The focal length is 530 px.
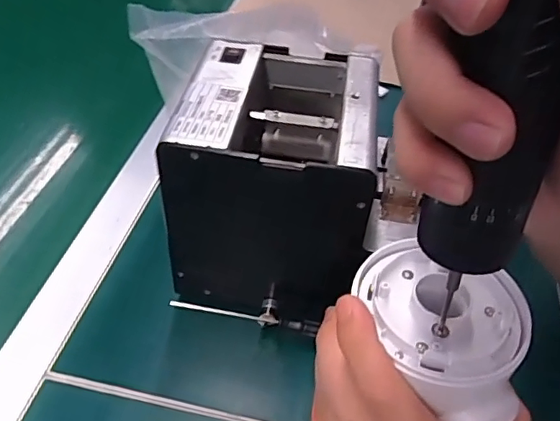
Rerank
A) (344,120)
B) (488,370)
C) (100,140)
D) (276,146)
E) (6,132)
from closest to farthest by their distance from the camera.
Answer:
1. (488,370)
2. (344,120)
3. (276,146)
4. (6,132)
5. (100,140)

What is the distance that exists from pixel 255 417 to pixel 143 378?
0.261 feet

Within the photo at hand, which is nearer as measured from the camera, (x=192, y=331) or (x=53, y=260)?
(x=192, y=331)

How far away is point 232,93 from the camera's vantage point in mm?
328

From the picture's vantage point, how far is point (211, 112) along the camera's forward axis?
0.315 m

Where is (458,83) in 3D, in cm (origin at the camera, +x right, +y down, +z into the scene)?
(4.7, -3.4, 14.1)

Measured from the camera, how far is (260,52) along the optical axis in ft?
1.215

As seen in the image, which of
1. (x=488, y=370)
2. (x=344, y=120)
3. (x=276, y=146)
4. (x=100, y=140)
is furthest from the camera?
(x=100, y=140)

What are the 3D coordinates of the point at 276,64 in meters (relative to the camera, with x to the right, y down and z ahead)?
(-0.003, -0.104, 0.379)

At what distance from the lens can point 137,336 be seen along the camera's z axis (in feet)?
1.224

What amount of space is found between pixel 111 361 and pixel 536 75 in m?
0.317

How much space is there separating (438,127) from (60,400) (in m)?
0.305

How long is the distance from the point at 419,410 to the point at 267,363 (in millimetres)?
160

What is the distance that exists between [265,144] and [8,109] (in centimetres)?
83.4

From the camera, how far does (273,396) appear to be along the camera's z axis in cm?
34.8

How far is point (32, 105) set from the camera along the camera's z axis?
1.045 metres

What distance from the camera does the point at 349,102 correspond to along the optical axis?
0.331 m

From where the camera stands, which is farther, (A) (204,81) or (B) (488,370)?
(A) (204,81)

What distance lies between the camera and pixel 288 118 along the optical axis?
0.342 meters

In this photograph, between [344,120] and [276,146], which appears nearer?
[344,120]

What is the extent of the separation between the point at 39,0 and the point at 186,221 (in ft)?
2.478

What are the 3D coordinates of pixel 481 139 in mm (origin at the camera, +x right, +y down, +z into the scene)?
(54, -19, 141)

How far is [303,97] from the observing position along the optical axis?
39.3cm
